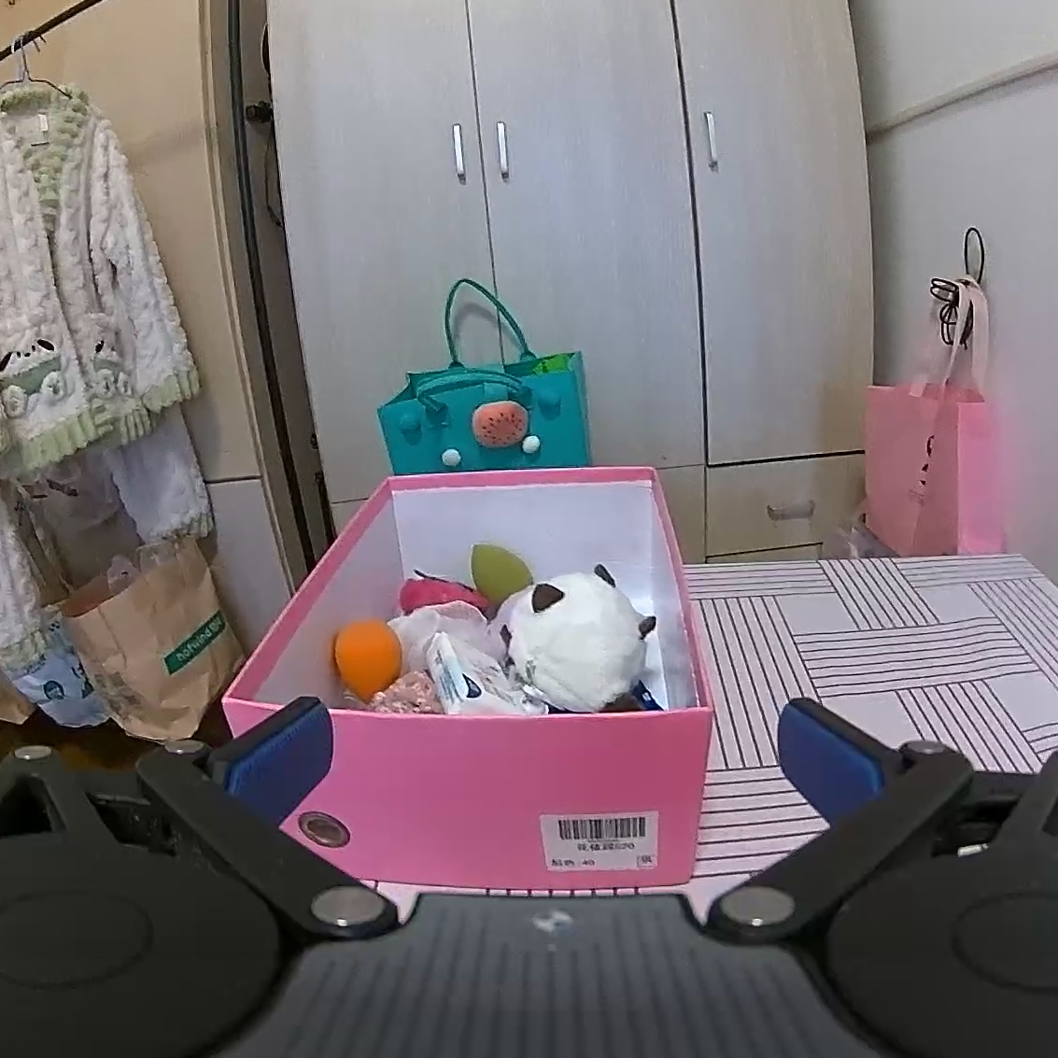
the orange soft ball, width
0.043 m
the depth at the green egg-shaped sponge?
0.522 m
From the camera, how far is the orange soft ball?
0.395 m
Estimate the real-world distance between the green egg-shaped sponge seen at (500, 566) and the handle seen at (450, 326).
0.747 m
